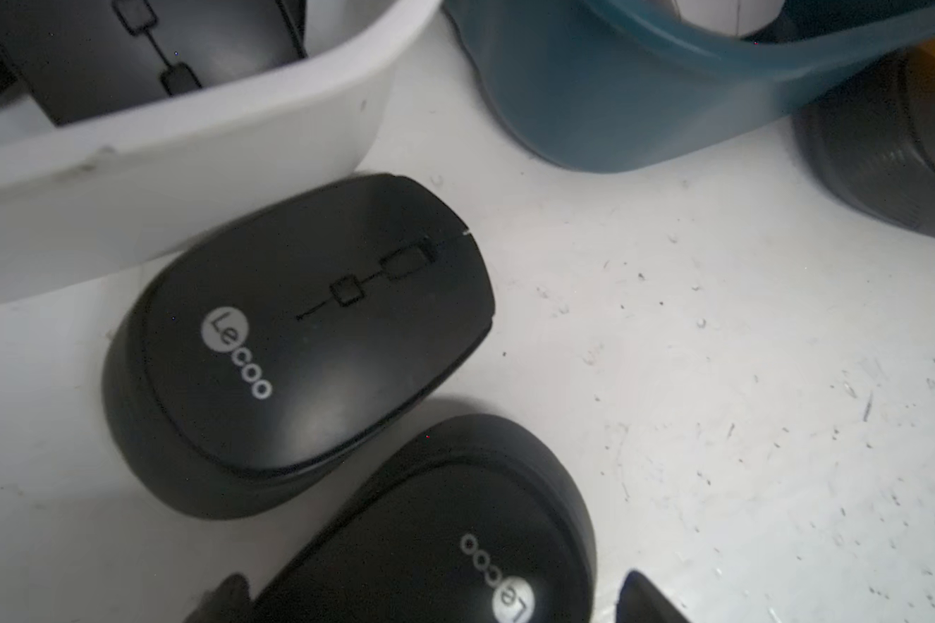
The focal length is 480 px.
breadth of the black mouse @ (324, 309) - 0.055 m
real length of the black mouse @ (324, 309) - 0.094 m
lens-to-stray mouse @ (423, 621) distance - 0.097 m
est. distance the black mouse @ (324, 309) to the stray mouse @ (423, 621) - 0.064 m
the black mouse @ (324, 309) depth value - 0.105 m
